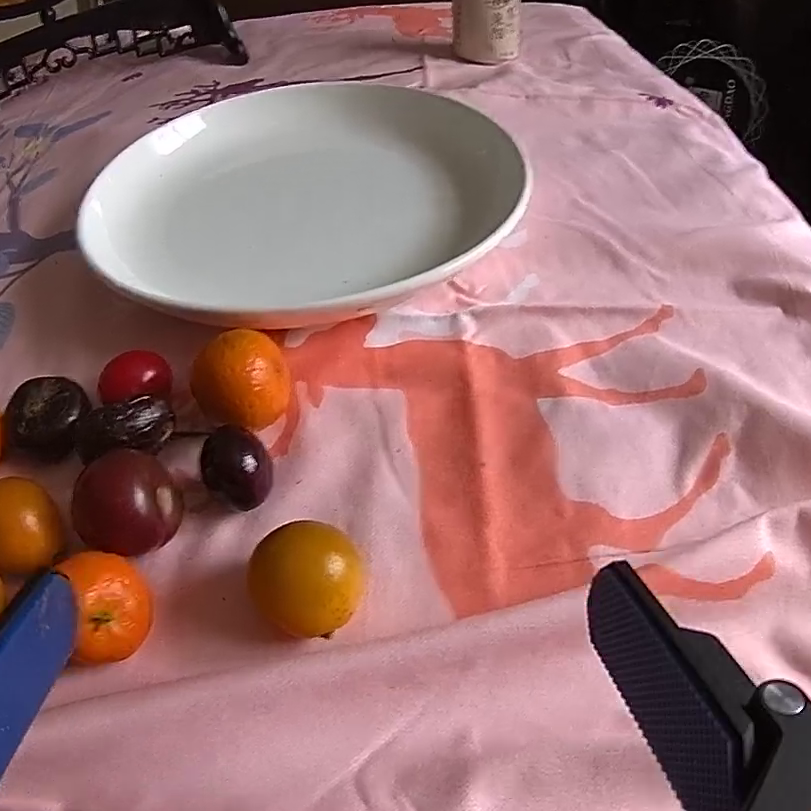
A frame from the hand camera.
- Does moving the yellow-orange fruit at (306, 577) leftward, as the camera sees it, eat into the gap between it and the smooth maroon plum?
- Yes.
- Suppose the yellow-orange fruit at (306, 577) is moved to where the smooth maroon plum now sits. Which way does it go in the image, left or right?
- Left.
